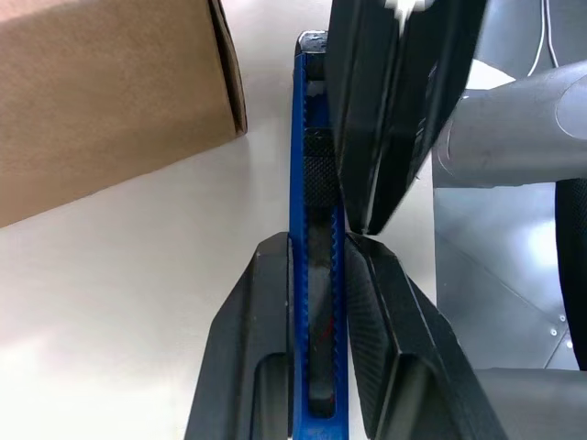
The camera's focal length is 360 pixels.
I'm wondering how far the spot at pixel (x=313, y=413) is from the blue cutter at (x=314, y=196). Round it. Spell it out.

five centimetres

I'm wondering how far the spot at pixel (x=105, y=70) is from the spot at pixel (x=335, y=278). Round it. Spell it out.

seven centimetres

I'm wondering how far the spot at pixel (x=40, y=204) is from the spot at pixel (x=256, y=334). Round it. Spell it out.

nine centimetres

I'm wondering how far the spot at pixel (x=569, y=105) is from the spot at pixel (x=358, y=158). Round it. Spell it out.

twenty-seven centimetres

